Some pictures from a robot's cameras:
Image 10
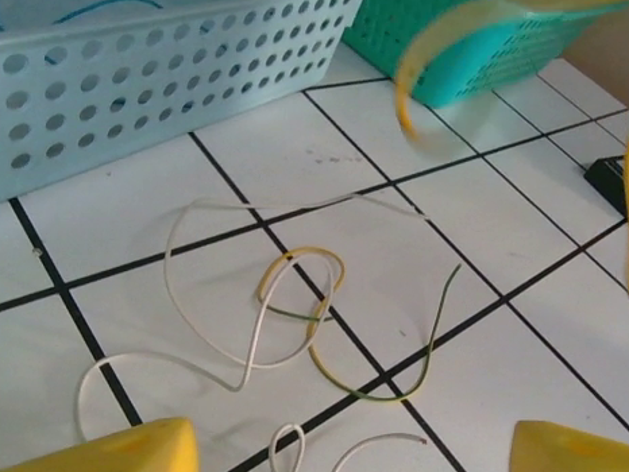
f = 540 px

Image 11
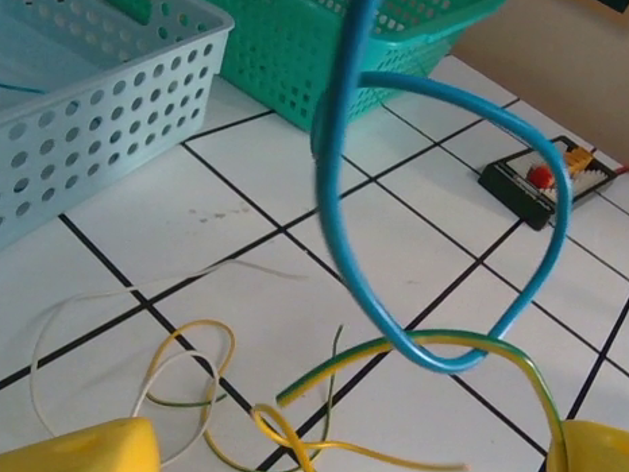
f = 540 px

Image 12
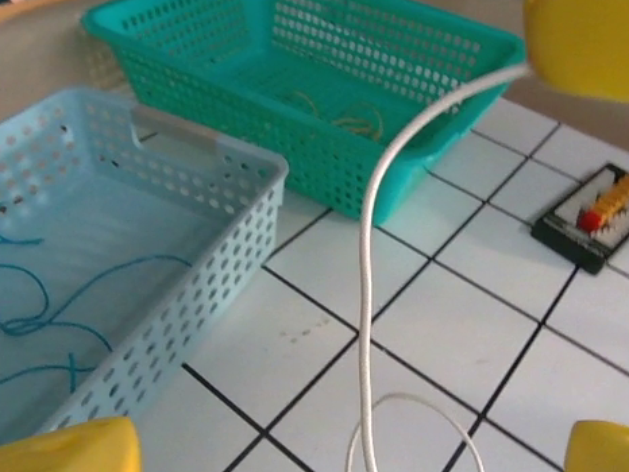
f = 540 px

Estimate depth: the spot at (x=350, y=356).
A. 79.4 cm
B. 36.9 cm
B
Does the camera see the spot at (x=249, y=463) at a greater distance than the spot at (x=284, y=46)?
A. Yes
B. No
B
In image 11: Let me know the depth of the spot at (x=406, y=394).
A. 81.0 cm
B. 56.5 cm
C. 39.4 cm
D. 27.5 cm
D
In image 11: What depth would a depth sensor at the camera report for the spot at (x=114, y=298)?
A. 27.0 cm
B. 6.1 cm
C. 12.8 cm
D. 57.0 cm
A
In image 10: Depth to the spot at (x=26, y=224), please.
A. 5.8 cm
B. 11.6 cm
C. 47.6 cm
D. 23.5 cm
D
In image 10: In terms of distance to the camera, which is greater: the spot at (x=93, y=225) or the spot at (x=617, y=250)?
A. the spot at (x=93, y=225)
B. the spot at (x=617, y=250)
B
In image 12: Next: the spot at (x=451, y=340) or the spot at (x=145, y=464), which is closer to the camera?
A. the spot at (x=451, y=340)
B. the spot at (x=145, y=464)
B
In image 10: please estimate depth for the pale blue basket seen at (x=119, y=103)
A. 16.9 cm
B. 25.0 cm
B
